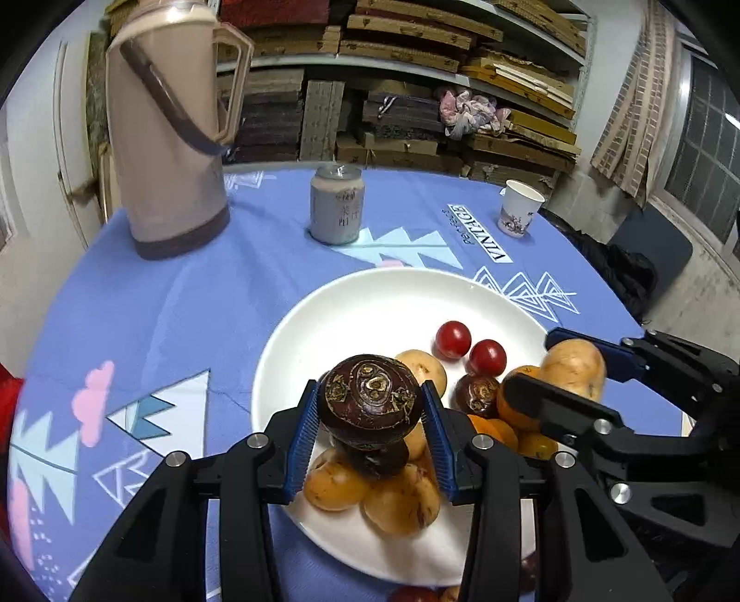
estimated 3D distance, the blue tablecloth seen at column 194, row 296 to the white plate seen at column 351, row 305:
170 mm
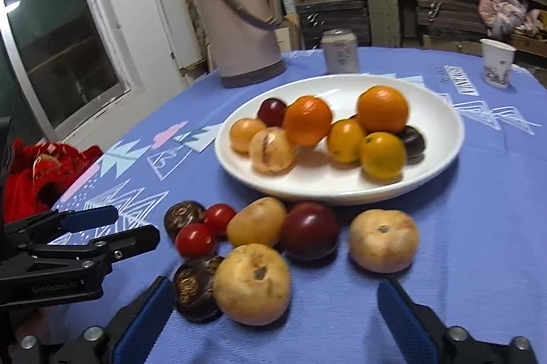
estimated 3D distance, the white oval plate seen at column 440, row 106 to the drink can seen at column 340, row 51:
239 mm
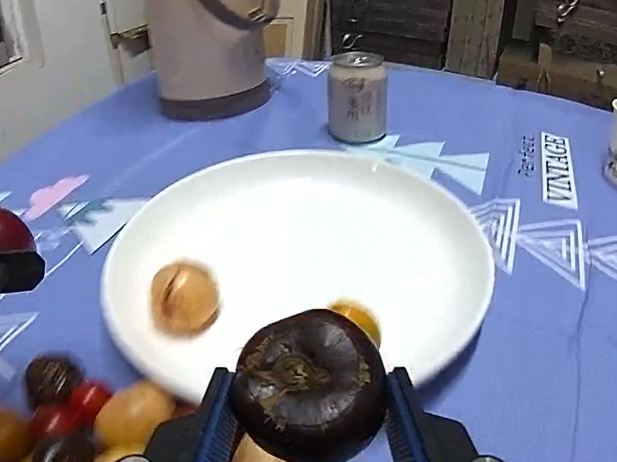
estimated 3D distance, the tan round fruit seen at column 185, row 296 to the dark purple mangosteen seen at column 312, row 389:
178 mm
